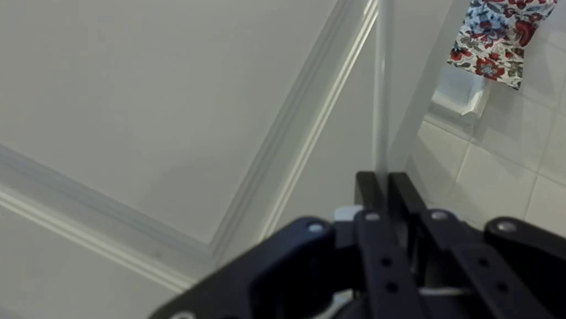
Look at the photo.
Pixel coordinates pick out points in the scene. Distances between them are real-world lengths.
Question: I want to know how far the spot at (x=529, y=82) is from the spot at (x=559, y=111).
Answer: 6.4 centimeters.

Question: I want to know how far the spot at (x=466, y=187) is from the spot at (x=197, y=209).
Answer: 46.5 centimeters.

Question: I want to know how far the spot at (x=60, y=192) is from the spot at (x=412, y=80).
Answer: 23.6 centimeters.

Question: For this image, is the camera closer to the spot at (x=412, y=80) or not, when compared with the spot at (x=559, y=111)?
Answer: Yes.

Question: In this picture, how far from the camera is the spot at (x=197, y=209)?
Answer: 25.4 centimeters.

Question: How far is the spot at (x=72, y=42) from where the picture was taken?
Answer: 27.6 centimeters.

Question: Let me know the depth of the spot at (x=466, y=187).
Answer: 58.6 centimeters.

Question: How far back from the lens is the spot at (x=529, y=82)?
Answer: 63.0 centimeters.

